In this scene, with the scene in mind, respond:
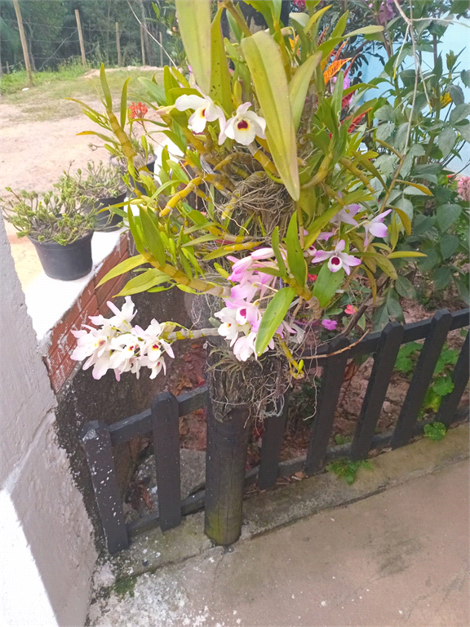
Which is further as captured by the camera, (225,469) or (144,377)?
(144,377)

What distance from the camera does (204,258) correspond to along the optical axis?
75cm

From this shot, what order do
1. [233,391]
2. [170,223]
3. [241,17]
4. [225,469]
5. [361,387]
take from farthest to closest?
[361,387] → [225,469] → [233,391] → [170,223] → [241,17]

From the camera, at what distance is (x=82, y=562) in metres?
1.30

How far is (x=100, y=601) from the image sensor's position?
53.7 inches

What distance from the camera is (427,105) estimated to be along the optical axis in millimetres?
1341

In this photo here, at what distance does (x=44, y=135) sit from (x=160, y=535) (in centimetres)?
150

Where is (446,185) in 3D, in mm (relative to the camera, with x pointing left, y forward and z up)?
(-745, 1543, 449)

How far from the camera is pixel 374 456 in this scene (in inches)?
71.2

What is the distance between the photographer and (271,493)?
5.43 feet

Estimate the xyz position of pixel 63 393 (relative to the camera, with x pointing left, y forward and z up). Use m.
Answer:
(0.46, 1.18, -0.22)

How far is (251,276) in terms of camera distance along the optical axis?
27.9 inches

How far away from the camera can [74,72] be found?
1.33m

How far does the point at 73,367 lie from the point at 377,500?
123cm

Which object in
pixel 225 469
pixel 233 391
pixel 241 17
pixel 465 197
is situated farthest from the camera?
pixel 465 197

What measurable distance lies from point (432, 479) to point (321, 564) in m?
0.59

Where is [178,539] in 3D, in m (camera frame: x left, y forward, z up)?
(0.20, 1.51, -0.78)

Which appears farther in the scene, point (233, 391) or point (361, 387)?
point (361, 387)

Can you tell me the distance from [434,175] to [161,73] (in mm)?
1037

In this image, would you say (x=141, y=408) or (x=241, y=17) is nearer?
(x=241, y=17)

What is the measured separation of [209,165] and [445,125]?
2.54ft

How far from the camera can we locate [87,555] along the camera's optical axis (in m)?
1.34

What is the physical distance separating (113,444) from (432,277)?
1166 millimetres
